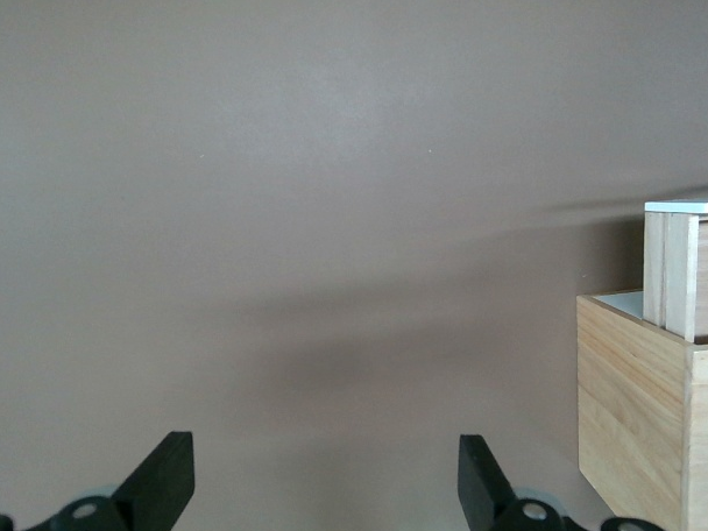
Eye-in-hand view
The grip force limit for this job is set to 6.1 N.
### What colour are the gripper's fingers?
The gripper's fingers are black.

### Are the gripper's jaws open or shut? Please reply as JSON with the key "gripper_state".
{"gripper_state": "open"}

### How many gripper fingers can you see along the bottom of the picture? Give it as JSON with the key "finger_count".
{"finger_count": 2}

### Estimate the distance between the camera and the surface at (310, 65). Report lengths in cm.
Approximately 52 centimetres.

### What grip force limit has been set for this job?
6.1 N

